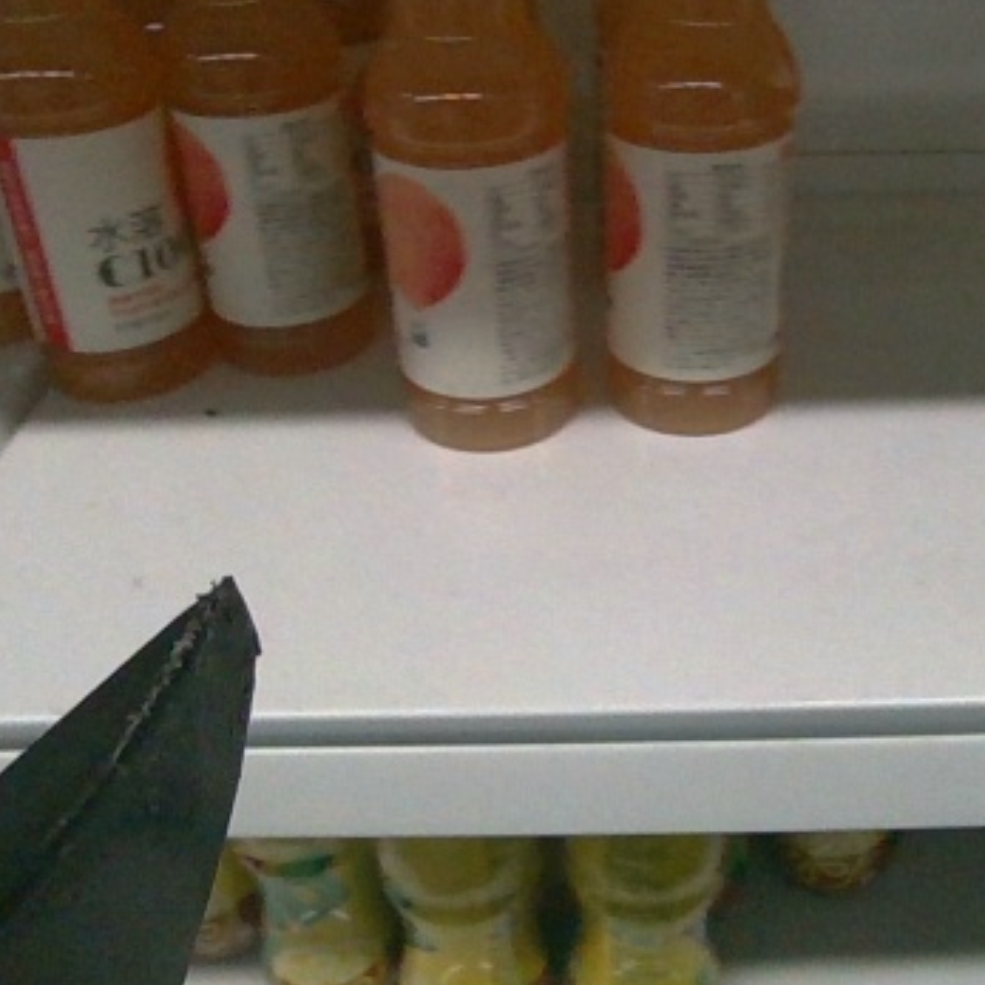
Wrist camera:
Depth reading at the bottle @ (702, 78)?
~34.7 centimeters
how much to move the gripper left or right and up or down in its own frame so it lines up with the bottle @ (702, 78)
right by 2.1 centimeters, then down by 2.6 centimeters
